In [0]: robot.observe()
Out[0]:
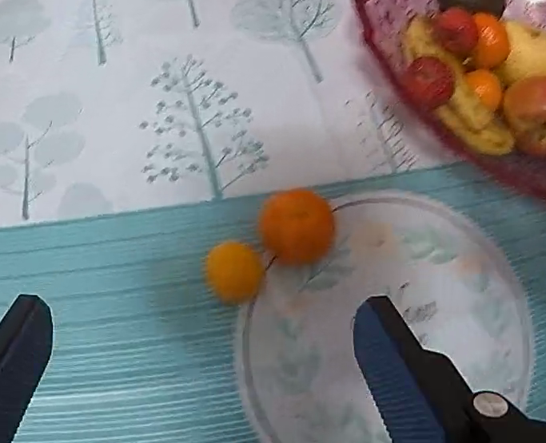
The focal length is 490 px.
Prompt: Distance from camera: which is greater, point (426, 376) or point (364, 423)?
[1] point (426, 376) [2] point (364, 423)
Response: 2

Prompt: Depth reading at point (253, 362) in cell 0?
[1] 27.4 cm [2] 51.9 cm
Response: 1

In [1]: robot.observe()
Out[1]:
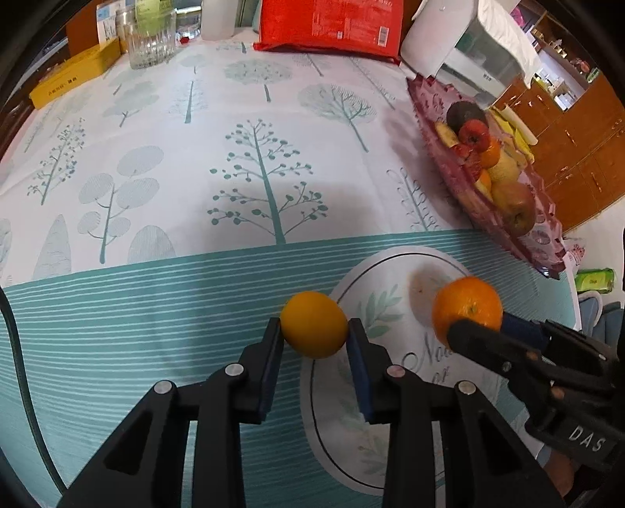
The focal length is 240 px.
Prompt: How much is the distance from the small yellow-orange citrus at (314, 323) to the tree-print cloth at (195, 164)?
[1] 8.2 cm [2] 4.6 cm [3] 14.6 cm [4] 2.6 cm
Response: 3

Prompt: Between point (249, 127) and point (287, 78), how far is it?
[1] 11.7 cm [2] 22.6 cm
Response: 1

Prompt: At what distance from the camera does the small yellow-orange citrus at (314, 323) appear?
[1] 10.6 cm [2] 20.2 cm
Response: 1

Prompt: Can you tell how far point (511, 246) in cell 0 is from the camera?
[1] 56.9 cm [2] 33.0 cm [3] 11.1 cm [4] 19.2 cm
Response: 2

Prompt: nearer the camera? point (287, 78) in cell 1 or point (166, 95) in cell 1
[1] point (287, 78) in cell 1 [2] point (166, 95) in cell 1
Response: 2

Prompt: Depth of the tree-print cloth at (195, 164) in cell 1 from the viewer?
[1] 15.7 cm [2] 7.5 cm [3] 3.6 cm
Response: 1

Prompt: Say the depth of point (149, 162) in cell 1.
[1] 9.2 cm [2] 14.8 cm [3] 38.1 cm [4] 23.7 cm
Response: 2

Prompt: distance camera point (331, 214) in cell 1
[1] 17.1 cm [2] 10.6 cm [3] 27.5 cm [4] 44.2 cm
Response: 1

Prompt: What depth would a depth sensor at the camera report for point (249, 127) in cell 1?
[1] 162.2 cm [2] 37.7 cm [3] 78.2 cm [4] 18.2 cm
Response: 4

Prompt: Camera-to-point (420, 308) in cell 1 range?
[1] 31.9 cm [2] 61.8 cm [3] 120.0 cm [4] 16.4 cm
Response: 4

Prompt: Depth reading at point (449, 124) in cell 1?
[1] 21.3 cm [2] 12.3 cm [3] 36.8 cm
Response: 1

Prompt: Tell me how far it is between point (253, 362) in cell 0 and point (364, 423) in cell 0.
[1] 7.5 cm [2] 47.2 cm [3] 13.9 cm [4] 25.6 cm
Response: 1

